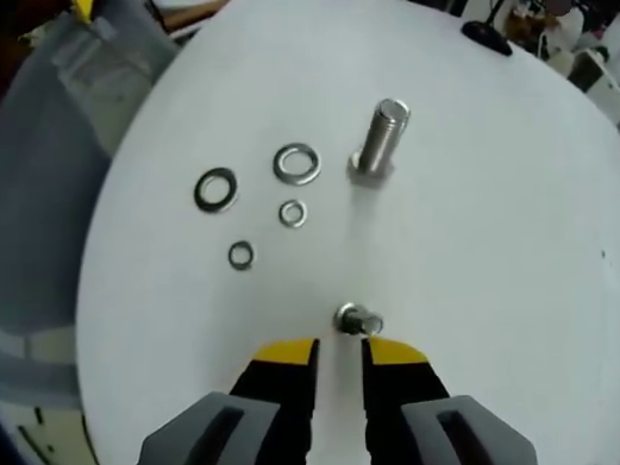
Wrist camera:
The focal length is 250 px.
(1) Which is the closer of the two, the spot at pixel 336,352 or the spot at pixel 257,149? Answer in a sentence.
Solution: The spot at pixel 336,352 is closest.
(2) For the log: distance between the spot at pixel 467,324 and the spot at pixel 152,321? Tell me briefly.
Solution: About 22.0 cm, straight-line.
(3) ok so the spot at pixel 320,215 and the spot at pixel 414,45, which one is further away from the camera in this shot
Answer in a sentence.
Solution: The spot at pixel 414,45 is the more distant one.
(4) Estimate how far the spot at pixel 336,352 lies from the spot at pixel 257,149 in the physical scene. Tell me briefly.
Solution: 15.3 cm or so.
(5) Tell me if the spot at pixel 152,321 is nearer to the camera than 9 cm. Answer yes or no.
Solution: no
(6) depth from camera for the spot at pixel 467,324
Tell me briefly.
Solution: Looks like 14.3 cm.
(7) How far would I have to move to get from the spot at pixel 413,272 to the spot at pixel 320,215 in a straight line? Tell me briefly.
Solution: About 7.3 cm, straight-line.
